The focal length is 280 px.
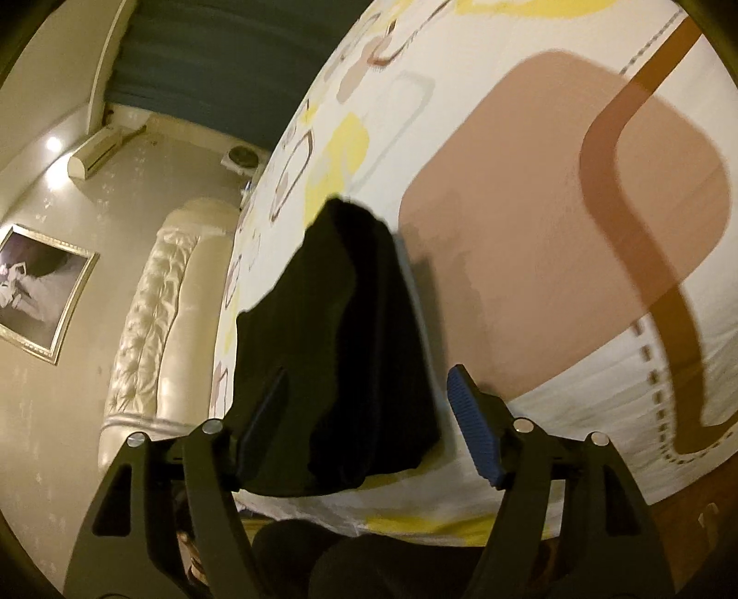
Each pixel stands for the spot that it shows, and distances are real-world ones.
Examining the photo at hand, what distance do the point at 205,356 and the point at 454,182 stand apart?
4.494 ft

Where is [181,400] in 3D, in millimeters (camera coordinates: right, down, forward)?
(-830, 453, 996)

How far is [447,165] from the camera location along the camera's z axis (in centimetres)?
18.0

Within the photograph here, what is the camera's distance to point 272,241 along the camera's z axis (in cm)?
62.5

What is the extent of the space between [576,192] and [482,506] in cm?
16.4

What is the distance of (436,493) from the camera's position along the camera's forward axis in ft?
0.429

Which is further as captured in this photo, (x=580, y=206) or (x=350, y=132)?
(x=350, y=132)

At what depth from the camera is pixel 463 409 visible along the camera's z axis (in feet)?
0.309

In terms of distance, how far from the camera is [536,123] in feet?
0.392

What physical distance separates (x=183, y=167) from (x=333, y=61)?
2.198 m

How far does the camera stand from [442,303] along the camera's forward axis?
158 mm

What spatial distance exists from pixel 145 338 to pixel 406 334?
150.3 cm

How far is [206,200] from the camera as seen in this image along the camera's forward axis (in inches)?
71.49

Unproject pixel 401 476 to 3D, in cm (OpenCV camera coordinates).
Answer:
(2.0, 11.1, 15.1)

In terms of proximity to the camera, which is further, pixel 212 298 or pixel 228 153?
pixel 228 153

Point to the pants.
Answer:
[336, 350]

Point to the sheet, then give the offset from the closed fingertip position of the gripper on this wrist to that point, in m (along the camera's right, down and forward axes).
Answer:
[531,230], offset (0.077, -0.069, -0.011)

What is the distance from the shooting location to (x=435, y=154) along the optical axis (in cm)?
19.5

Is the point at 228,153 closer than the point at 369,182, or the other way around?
the point at 369,182

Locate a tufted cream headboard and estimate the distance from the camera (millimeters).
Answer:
[152,304], 1229 millimeters
